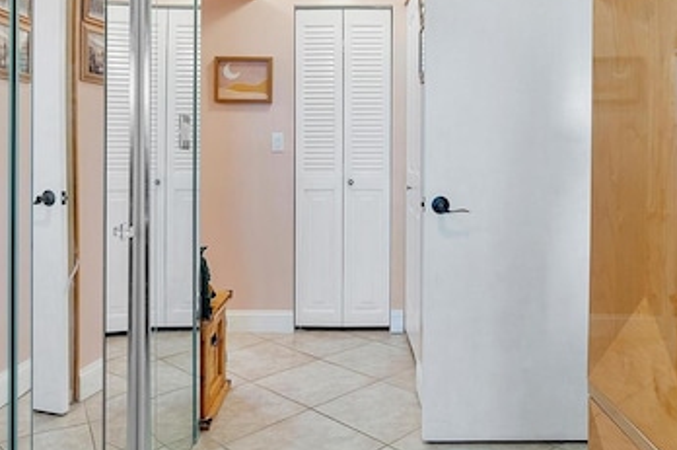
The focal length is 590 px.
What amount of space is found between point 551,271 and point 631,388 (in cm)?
147

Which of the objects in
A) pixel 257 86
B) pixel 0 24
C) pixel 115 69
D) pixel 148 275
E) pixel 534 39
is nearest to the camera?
pixel 0 24

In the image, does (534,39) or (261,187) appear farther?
(261,187)

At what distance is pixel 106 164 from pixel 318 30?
2.53m

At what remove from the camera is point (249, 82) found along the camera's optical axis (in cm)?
380

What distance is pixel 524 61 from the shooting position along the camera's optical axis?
2.28 metres

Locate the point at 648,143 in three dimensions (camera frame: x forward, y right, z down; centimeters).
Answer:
(90, 48, -13)

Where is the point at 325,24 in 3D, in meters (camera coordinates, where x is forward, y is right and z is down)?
(3.75, -0.08, -1.32)

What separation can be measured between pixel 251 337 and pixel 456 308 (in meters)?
1.78

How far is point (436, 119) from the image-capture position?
233 cm

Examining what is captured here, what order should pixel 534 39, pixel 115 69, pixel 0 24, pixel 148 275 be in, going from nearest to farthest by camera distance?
pixel 0 24 → pixel 115 69 → pixel 148 275 → pixel 534 39

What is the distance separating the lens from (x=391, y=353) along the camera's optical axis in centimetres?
353

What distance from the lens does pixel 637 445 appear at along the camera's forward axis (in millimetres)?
955

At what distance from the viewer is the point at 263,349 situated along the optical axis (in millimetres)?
3601

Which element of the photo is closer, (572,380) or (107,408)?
(107,408)

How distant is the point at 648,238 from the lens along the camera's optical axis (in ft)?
2.99

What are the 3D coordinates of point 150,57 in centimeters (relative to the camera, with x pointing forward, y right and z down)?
(176, -57, -51)

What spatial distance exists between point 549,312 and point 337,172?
5.94 feet

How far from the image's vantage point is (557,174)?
2.34 metres

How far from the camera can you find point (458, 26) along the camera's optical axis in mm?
2279

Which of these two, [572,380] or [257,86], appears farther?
[257,86]

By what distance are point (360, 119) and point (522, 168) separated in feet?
5.39

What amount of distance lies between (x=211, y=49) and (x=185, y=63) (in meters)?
1.49
